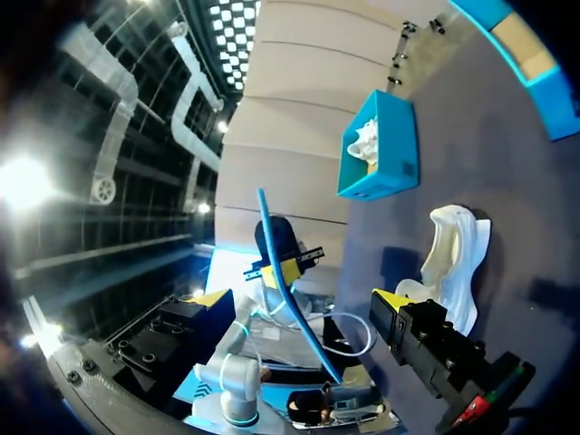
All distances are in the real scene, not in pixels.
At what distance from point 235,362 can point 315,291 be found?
73.74 inches

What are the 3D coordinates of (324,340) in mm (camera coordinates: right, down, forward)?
(136, 733, 1027)

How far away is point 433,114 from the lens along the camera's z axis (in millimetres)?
373

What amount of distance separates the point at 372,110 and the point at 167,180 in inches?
209.05

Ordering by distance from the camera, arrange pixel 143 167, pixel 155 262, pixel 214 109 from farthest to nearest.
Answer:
pixel 214 109
pixel 155 262
pixel 143 167

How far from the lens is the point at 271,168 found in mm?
1895

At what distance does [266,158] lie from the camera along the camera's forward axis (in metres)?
1.864

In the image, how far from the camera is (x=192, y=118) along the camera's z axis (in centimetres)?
419.2

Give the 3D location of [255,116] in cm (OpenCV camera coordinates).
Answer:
(-54.4, -120.7, 188.0)

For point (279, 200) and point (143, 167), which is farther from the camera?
point (143, 167)

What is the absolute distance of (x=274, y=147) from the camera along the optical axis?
5.980 ft

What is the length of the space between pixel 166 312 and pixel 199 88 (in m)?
6.071

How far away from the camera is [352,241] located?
3.039 feet

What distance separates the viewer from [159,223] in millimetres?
4099

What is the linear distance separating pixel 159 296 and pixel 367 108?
20.512 ft

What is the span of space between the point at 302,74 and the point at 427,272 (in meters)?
2.417

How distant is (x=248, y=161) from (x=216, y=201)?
57.4 centimetres

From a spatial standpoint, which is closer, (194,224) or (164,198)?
(164,198)

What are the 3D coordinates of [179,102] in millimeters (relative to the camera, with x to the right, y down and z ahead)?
(-3175, -3093, 3427)

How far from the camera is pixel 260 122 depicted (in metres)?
1.867

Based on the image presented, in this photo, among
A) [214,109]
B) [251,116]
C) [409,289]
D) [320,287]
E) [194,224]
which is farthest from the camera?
[194,224]

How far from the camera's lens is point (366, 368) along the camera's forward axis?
1.687 ft

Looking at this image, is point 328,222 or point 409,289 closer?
point 409,289
